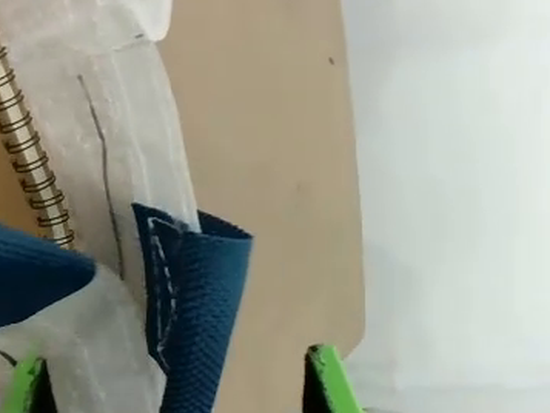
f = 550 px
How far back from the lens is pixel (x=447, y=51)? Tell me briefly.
The camera's distance to pixel (x=447, y=51) comes out to 1.26 metres.
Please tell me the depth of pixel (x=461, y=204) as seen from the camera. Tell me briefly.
The z-distance from the camera to pixel (x=461, y=204) is 1.29 metres.
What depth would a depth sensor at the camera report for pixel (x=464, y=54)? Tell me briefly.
Pixel (x=464, y=54) appears at a camera distance of 1.24 metres.
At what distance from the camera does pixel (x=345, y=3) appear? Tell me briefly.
The range from the camera to pixel (x=345, y=3) is 1.37 metres.
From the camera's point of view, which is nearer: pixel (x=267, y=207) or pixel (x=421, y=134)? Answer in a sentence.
For pixel (x=267, y=207) versus pixel (x=421, y=134), closer to the camera is pixel (x=267, y=207).
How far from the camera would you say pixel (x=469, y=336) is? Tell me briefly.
By my estimate, pixel (x=469, y=336) is 1.30 metres from the camera.
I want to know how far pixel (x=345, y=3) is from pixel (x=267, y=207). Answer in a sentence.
In the real scene, pixel (x=345, y=3) and pixel (x=267, y=207) are separated by 0.93 metres, point to point.
